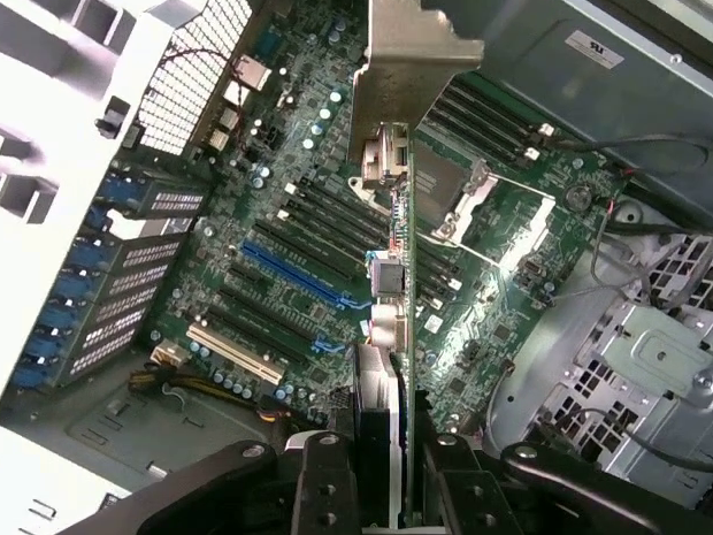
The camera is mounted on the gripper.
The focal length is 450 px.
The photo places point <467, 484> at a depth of 8.6 centimeters.
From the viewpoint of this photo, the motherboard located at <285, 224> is 36.4 centimeters away.
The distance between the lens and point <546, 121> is 35.4 centimeters.
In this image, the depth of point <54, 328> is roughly 26.4 centimeters.
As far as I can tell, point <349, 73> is 35.1 centimeters from the camera.
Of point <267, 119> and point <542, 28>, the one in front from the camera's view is point <542, 28>.
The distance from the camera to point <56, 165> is 37.4 centimeters.
